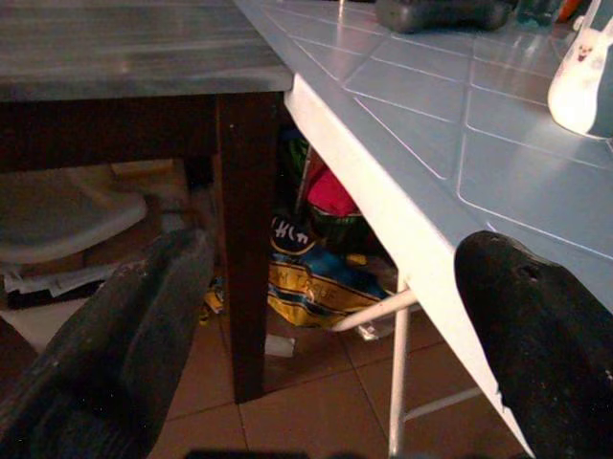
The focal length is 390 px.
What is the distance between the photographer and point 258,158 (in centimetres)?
42.2

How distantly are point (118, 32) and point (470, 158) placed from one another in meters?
0.361

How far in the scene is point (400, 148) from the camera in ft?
0.827

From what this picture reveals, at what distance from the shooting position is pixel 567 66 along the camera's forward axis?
294 mm

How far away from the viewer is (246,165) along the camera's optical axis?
0.425 metres

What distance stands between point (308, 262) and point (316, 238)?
0.090 meters

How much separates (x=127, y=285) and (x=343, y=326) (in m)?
0.854

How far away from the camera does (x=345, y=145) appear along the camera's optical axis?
27.6cm

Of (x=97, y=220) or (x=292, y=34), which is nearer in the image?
(x=292, y=34)

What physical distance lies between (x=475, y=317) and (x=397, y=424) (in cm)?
74.8

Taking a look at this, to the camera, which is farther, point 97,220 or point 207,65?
point 97,220

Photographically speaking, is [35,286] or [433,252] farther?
[35,286]

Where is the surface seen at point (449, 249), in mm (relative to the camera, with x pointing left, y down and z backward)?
(-67, 9, -185)

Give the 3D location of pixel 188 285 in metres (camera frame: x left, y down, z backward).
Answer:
(0.026, 0.012, -0.084)

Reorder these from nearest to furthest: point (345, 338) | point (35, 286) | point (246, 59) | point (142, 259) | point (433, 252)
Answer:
point (142, 259)
point (433, 252)
point (246, 59)
point (35, 286)
point (345, 338)

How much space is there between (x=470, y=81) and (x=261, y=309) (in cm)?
43.9

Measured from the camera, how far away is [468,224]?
0.193 meters

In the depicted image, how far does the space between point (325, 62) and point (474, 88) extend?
14.4cm

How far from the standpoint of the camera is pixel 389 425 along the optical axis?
820 millimetres

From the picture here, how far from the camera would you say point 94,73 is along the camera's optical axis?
0.303m

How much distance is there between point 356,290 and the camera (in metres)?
0.902

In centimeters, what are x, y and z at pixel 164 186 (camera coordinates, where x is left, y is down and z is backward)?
(35.0, -10.3, -94.1)

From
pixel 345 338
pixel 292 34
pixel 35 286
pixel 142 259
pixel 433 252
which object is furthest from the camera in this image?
pixel 345 338
